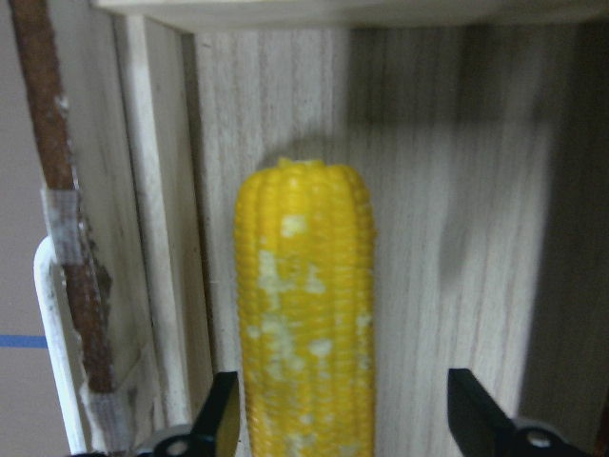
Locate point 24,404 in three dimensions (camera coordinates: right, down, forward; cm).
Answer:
(-23.1, 14.1, 35.5)

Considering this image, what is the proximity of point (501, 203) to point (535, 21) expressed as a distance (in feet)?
0.230

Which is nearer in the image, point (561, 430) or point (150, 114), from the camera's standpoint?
point (150, 114)

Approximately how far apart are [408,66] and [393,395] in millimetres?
154

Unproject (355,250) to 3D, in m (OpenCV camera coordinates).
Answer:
(0.013, 0.007, 0.139)

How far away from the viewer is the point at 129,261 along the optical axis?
141 millimetres

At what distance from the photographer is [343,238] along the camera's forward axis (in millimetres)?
137

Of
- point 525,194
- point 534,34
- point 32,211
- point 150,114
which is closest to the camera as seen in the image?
point 150,114

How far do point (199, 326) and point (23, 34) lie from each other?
12.3 cm

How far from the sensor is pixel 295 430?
0.144 metres

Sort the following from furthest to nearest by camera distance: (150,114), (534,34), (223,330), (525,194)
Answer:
(223,330) > (525,194) > (534,34) > (150,114)

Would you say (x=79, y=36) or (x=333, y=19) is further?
(x=333, y=19)

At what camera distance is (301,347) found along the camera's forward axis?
13.9cm

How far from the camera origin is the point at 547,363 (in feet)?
0.702

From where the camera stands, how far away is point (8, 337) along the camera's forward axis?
1.107 feet

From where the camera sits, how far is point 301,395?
0.466ft

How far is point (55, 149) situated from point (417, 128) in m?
0.128

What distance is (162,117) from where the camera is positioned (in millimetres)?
146

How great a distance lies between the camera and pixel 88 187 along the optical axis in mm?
118

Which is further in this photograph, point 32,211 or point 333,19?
point 32,211

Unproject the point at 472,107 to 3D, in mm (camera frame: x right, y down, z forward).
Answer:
(63, -48, 176)

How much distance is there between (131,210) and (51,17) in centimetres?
6.0

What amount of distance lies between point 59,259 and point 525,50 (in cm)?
17.5
